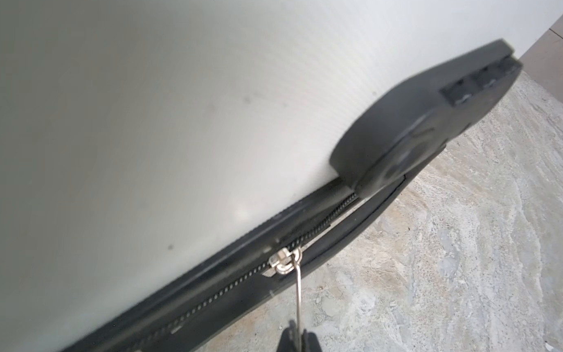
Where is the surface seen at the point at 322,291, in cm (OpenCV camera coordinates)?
(3.0, 7.9, 19.8)

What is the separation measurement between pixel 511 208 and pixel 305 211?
1.017 ft

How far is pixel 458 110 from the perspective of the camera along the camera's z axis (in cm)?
6.4

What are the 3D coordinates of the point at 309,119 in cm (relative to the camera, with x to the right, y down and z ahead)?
(0.5, -1.0, 5.4)

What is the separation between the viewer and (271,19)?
3.9cm

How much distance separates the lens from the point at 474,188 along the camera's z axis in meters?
0.284

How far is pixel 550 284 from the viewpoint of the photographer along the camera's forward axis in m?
0.241

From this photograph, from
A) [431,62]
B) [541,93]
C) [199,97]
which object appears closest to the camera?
[199,97]

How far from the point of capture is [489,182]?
29.4 centimetres

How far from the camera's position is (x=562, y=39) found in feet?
1.565

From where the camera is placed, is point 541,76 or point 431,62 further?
point 541,76

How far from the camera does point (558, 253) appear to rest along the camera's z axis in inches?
10.33

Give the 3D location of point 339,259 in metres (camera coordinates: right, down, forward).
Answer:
(0.046, 0.062, 0.213)

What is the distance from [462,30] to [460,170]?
0.278 m

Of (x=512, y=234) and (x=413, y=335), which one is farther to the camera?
(x=512, y=234)

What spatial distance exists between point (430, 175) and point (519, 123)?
0.207 m

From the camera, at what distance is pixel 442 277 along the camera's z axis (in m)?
0.223

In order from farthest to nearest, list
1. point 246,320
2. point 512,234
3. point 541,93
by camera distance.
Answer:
point 541,93, point 512,234, point 246,320

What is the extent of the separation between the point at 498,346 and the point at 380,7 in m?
0.265

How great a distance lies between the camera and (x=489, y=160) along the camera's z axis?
1.023ft

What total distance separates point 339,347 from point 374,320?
3.3 cm

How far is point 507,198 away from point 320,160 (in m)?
0.323
